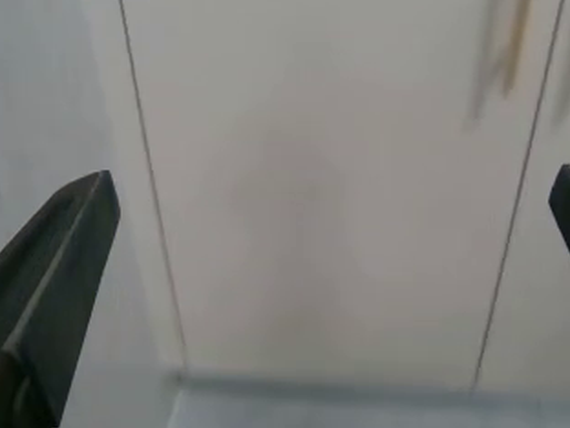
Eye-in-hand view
### how far the point at (532, 247) from the point at (410, 79)
(1) 0.25 meters (2) 0.35 meters (3) 0.17 meters (4) 0.12 meters
1

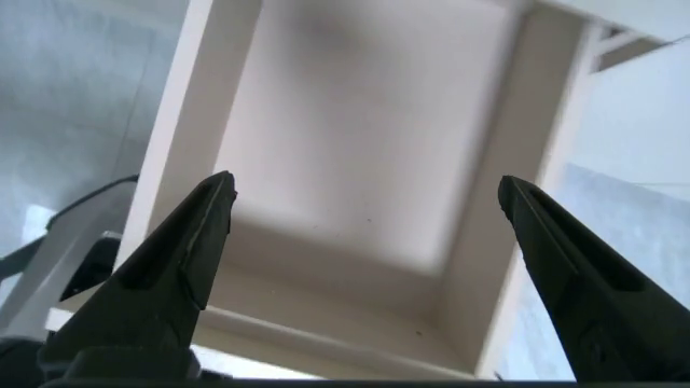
### how far the point at (499, 154) from the point at (642, 106)
(1) 0.27 meters (2) 0.06 meters (3) 0.17 meters (4) 0.10 meters
3

